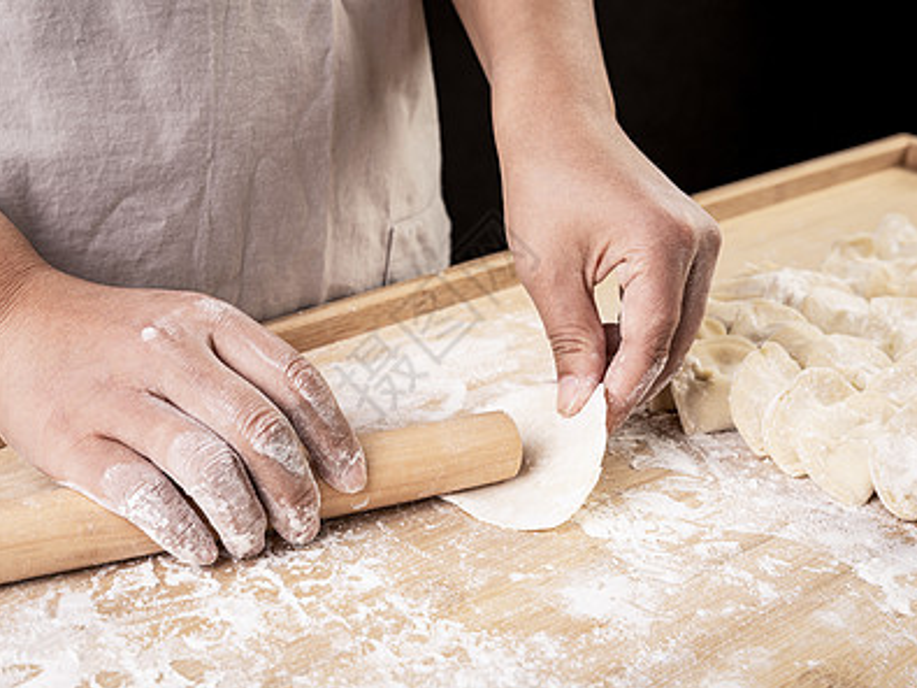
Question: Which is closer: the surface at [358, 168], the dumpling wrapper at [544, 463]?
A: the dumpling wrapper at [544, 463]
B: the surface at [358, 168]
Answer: A

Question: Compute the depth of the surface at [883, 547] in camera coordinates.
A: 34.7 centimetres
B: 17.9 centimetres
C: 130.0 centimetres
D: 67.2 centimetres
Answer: D

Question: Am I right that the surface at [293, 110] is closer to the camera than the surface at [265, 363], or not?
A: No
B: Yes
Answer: A

